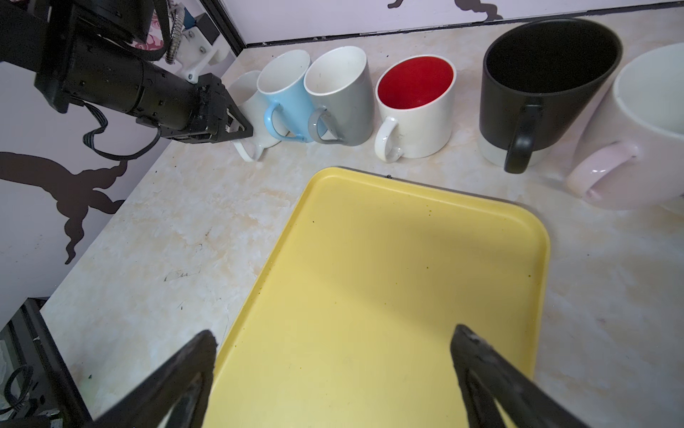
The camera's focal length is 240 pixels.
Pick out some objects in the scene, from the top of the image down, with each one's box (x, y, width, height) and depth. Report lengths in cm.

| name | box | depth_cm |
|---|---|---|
| black mug | [480, 19, 142, 155] | 23.6 |
| gray mug | [304, 46, 70, 100] | 27.7 |
| light blue mug | [257, 50, 70, 92] | 36.7 |
| white mug | [375, 55, 81, 108] | 30.6 |
| yellow tray | [204, 168, 346, 260] | 24.9 |

